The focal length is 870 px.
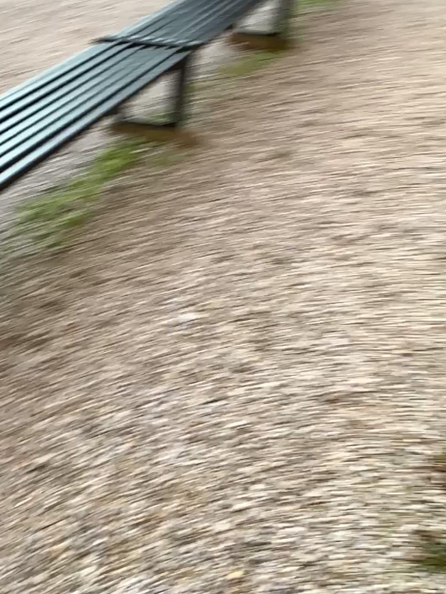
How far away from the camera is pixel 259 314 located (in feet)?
9.69

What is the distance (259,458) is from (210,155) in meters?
2.18

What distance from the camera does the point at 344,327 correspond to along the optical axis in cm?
290

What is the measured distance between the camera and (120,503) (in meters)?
2.18

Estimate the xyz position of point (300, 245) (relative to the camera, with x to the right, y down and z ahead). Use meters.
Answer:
(0.30, -0.20, 3.39)

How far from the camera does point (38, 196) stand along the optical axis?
150 inches

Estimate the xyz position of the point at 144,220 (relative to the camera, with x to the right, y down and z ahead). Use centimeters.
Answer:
(-32, -32, 358)

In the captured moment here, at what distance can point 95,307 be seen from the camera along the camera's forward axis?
9.79ft

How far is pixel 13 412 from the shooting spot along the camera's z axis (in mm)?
2475

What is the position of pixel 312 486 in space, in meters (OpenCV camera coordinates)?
(0.23, 0.48, 2.26)

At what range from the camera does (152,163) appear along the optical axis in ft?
13.5

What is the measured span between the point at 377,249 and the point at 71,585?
189cm

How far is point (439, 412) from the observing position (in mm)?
2531

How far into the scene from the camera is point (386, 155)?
4.20 metres
